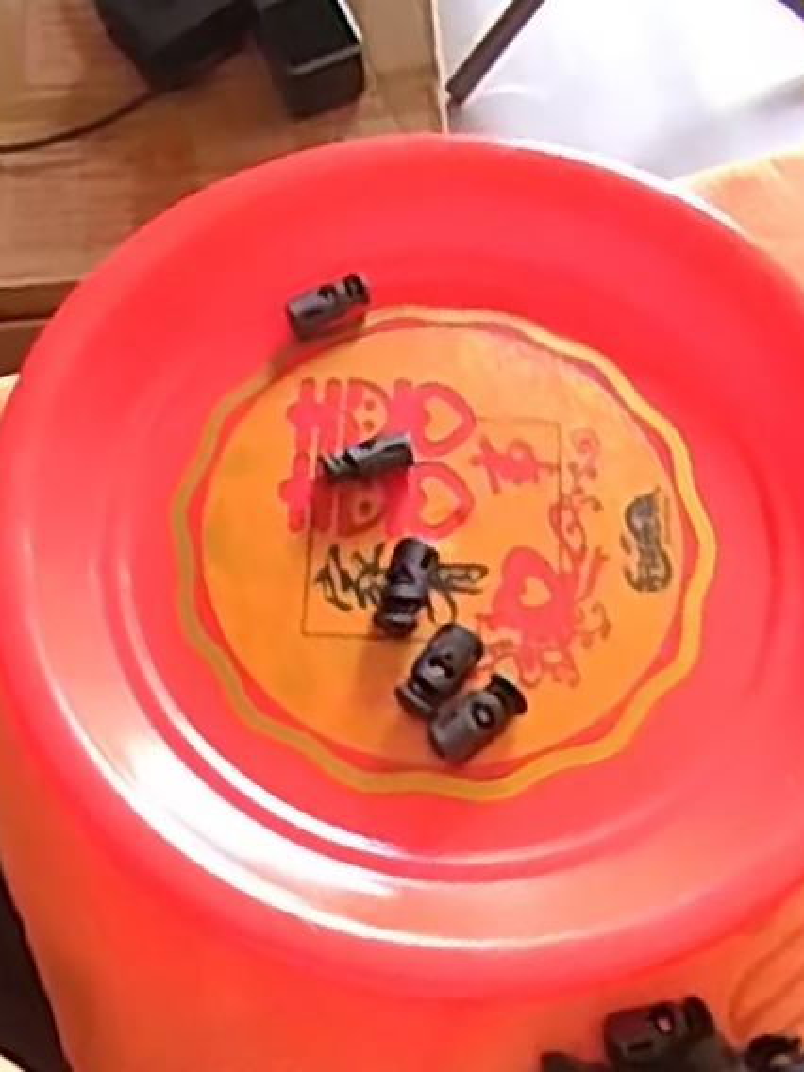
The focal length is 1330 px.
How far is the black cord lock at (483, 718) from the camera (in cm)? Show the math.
Opposite edges: (433, 752), (516, 685)
Real size ≈ 2.9 cm
Size in pixels = √((516 − 433)² + (752 − 685)²) = 107 px
Distance = focal length × real size ÷ size in pixels = 1330 × 2.9 ÷ 107 = 36.0 cm
